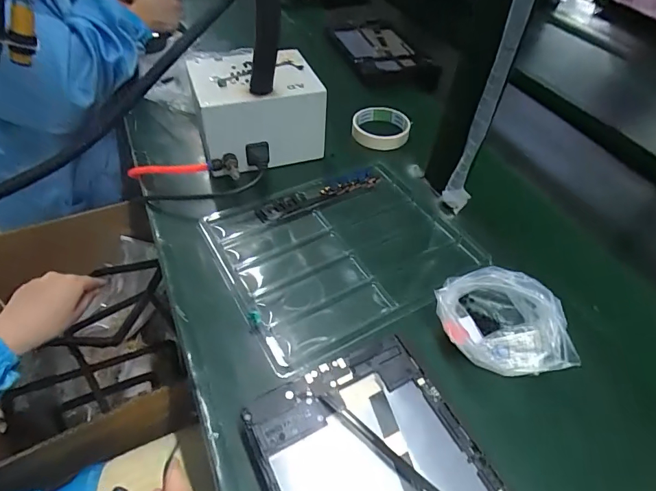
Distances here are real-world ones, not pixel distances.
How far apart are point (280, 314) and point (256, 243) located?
0.10 m

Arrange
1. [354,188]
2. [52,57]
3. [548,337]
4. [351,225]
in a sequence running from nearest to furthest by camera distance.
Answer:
1. [548,337]
2. [351,225]
3. [354,188]
4. [52,57]

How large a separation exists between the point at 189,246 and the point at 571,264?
0.93 m

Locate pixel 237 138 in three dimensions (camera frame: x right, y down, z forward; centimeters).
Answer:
(-11.4, -13.6, 52.5)

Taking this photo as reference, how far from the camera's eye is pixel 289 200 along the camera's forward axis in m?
0.52

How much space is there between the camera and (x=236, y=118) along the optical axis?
0.51 metres

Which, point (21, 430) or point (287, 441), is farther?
point (21, 430)

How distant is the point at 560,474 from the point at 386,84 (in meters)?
0.70

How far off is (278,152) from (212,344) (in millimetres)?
277

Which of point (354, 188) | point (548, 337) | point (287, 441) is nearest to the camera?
point (287, 441)

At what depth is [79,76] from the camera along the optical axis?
65.2 cm

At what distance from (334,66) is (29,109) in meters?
0.54

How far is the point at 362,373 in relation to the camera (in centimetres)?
35.4

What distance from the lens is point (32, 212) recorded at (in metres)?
0.80

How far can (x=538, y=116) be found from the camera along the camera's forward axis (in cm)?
84.8

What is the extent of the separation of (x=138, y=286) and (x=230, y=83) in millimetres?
449

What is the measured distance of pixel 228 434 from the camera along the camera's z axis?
340mm

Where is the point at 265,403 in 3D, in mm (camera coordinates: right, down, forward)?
(-51, 128, 337)

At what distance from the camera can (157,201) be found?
51.9cm

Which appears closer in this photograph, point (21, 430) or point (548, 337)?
point (548, 337)

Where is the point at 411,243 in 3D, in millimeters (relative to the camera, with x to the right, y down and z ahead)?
(98, -2, 488)

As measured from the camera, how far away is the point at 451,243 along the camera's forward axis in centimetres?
49.1
